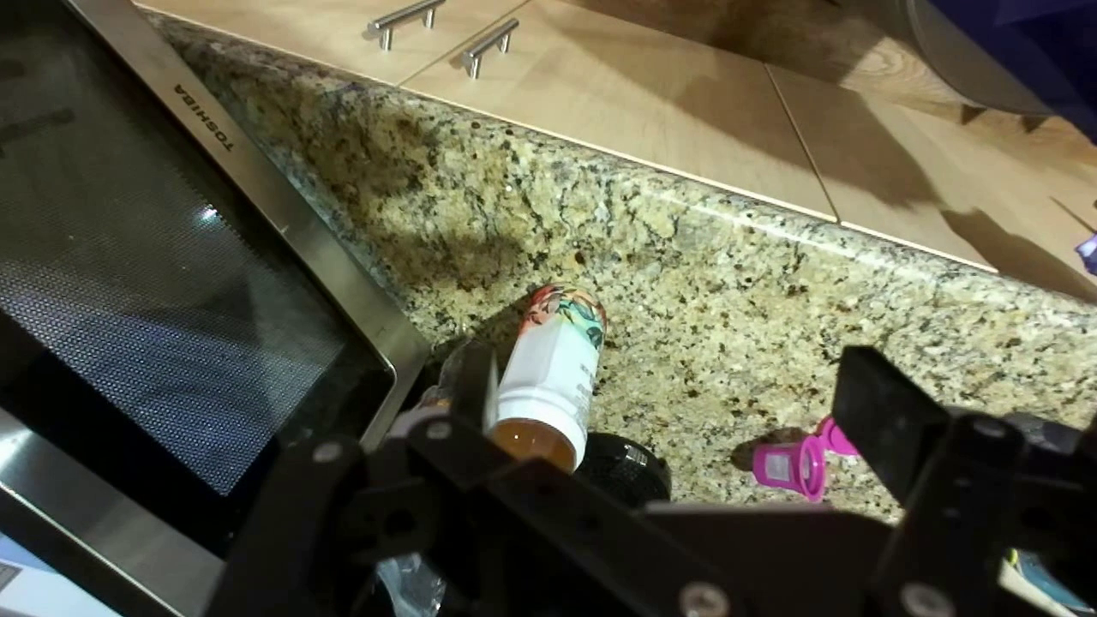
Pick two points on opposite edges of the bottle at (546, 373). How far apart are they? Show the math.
Physical size ≈ 5.7 cm
Opposite edges: (508, 364), (593, 385)
Size in the image = √((593 − 508)² + (385 − 364)²) = 88 px
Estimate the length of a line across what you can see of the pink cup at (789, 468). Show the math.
Physical size ≈ 5.7 cm
Opposite edges: (753, 468), (824, 468)
Size in the image = 824 − 753 = 71 px
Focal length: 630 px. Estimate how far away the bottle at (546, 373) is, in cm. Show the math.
Depth = focal length × physical size / size in the image = 630 × 5.7 / 88 = 40.8 cm
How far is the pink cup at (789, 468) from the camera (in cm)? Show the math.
Depth = focal length × physical size / size in the image = 630 × 5.7 / 71 = 50.6 cm
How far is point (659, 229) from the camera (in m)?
0.45
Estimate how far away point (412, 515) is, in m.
0.11
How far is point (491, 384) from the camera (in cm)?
13.8
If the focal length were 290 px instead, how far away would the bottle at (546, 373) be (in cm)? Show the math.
Depth = focal length × physical size / size in the image = 290 × 5.7 / 88 = 18.8 cm
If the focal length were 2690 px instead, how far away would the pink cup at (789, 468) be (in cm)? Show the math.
Depth = focal length × physical size / size in the image = 2690 × 5.7 / 71 = 216.0 cm
